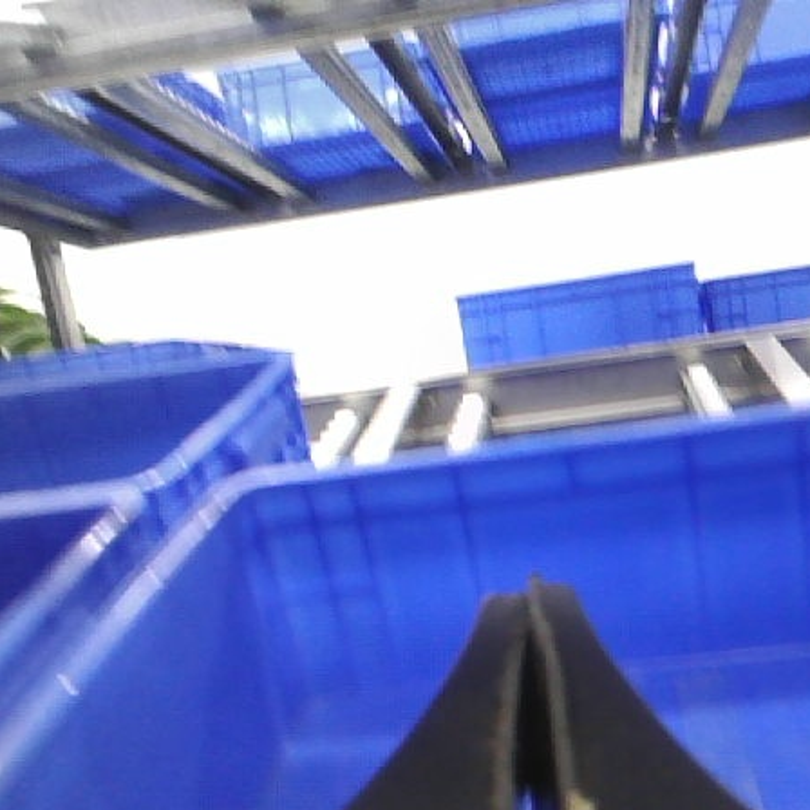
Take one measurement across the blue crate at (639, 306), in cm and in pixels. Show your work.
True size ≈ 41.6 cm
Edges: (464, 333), (696, 299)
Size in the image = sqrt((696 - 464)^2 + (333 - 299)^2) = 234 px
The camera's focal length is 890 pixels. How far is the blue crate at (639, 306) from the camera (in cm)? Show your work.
Distance = focal length * true size / size in the image = 890 * 41.6 / 234 = 158.2 cm
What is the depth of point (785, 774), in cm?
47.6
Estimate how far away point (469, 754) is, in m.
0.076
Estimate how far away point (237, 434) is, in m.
0.687
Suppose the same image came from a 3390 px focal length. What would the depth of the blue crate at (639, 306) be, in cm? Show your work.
Distance = focal length * true size / size in the image = 3390 * 41.6 / 234 = 602.7 cm
